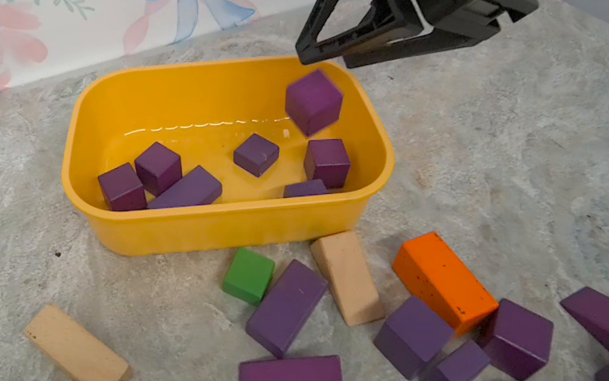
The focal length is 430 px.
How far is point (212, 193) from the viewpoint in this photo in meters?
0.35

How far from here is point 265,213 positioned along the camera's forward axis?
0.978 ft

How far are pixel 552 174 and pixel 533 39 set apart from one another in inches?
8.62

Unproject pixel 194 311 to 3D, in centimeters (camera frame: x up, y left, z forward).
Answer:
(-8.0, 8.0, 30.3)

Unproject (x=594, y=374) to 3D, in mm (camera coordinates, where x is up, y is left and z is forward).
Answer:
(-104, -171, 326)

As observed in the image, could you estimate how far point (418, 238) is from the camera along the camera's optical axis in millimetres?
336

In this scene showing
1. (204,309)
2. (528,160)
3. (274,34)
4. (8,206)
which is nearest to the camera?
(204,309)

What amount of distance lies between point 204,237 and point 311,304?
0.281 feet

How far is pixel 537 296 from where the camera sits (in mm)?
359

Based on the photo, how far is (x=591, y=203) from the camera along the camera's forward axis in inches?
16.72

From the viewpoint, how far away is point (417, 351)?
11.17 inches

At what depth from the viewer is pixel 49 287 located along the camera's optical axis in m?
0.29

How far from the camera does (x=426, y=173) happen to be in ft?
1.39

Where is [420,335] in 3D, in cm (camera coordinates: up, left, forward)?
(-8.0, -6.4, 29.0)

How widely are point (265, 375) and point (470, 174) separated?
0.26 meters

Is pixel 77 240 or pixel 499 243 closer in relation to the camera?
pixel 77 240

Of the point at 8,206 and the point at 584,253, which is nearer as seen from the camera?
the point at 8,206

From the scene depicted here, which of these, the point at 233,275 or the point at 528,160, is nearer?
the point at 233,275

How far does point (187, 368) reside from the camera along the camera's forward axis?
279 mm

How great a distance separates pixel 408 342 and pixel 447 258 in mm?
69

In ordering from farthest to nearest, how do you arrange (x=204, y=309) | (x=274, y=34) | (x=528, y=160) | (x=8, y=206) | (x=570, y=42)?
(x=570, y=42) → (x=274, y=34) → (x=528, y=160) → (x=8, y=206) → (x=204, y=309)

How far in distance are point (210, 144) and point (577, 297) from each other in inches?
11.65

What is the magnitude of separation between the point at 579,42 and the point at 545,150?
207 mm
